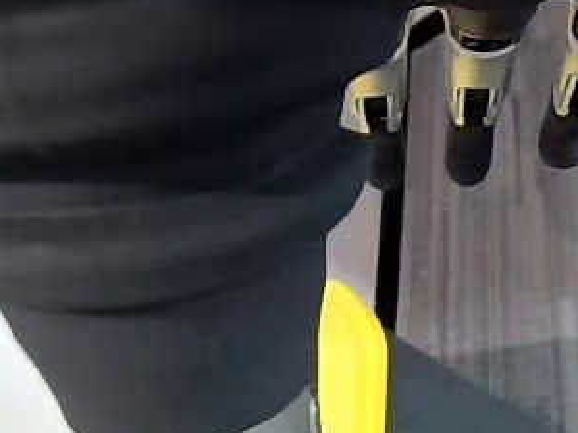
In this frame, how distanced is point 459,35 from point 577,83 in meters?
0.033

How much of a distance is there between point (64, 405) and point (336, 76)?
47 millimetres

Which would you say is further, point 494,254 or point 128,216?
point 494,254

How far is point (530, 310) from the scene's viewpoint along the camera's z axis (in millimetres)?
759

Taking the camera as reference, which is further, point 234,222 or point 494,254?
point 494,254

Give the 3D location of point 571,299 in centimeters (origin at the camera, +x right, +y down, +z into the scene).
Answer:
(37.4, 10.7, 72.0)

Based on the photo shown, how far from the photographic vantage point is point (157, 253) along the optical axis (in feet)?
0.182

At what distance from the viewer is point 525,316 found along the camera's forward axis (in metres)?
0.764

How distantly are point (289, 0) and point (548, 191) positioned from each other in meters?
0.882

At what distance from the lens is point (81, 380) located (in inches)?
2.50

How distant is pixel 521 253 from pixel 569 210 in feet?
0.299

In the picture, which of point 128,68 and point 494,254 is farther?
point 494,254

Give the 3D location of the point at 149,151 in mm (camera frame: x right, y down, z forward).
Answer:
(-12, -5, 53)

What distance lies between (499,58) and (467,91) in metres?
0.014

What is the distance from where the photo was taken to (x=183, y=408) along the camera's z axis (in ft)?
0.206

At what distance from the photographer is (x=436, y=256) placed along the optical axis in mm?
968

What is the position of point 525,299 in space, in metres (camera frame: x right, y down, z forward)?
(0.333, 0.115, 0.778)

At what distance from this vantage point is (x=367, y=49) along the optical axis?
6.6cm

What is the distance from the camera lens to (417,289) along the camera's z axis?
0.964 meters

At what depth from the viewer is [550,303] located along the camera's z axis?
743mm
